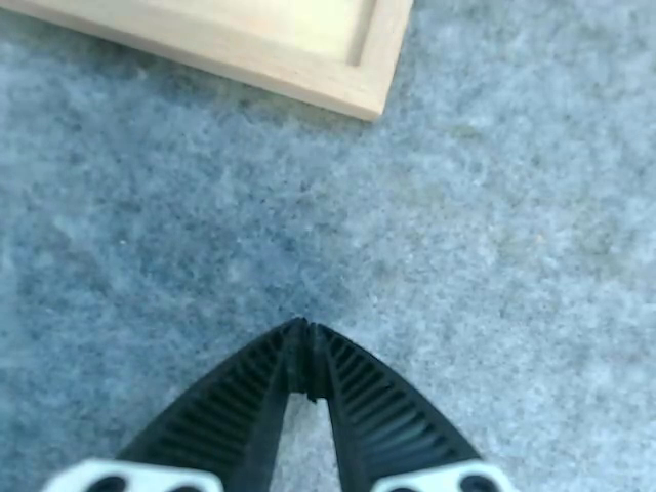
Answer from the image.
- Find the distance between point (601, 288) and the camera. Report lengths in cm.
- 13.7 cm from the camera.
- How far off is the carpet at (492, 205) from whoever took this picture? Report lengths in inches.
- Maybe 5.2 in.
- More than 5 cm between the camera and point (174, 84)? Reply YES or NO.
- YES.
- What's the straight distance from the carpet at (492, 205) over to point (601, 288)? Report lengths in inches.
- Best guess: 1.6 in.
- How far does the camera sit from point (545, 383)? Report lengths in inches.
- The camera is 5.3 in from point (545, 383).
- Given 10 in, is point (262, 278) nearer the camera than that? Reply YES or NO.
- YES.
